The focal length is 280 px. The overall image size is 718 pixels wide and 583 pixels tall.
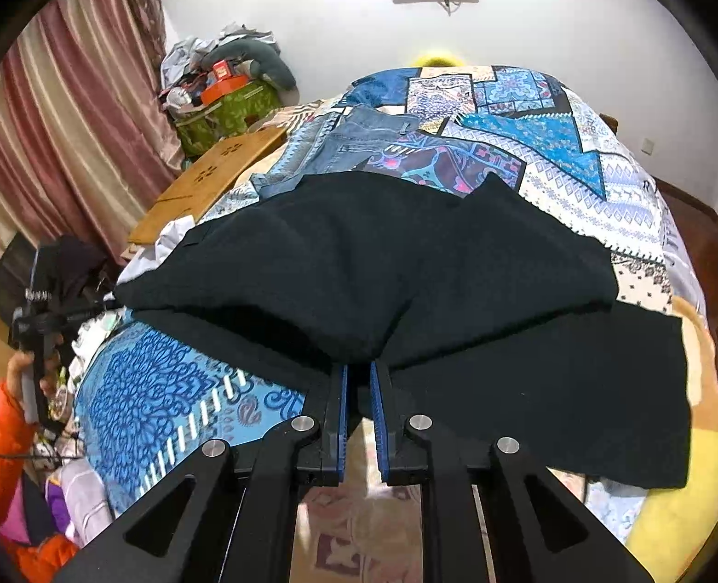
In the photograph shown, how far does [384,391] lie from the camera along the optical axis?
0.09 m

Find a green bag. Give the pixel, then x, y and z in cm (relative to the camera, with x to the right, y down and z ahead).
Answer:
[227,113], at (-69.6, -96.5, 119.3)

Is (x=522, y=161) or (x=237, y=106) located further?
(x=237, y=106)

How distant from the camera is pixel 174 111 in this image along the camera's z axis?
4.056 feet

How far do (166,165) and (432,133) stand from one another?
169.7 cm

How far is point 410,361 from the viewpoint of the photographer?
132 mm

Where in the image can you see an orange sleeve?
(6, 431)

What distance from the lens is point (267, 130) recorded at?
0.78 metres

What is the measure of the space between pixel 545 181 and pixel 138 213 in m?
1.78

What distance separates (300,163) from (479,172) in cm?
39.3

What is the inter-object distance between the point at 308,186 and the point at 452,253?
0.634 feet

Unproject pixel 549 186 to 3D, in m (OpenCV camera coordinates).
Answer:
(0.242, -0.135, 0.284)

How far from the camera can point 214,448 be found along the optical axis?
0.06 metres

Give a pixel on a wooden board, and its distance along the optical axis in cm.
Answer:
(209, 183), 63.6 cm

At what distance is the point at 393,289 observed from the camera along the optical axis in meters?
0.16

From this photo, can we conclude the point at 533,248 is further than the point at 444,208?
No

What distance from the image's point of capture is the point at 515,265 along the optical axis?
15.6 cm

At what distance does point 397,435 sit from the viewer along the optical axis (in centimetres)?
7.2

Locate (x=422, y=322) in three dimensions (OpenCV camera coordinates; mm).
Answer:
(33, 16, 143)

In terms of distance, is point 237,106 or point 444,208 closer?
point 444,208

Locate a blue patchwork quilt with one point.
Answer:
(545, 133)
